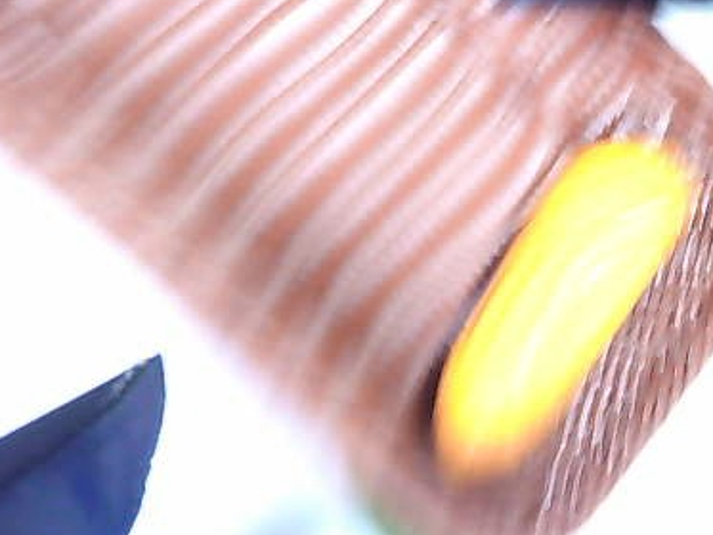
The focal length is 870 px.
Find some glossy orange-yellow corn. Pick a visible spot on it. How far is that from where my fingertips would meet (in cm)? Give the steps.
Where the fingertips would meet: pixel (457, 381), depth ≈ 13.3 cm
Glossy orange-yellow corn: pixel (568, 300), depth ≈ 30.6 cm
Ahead = object depth − fingertip depth = 30.6 − 13.3 = 17.3 cm
Right of the fingertips ≈ 3.9 cm
Down from the fingertips ≈ 0.7 cm
Total distance = √(ahead² + right² + down²) = √(17.3² + 3.9² + 0.7²) = 17.7 cm
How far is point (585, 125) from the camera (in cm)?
35.9
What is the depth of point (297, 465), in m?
0.36
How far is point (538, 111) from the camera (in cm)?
35.9
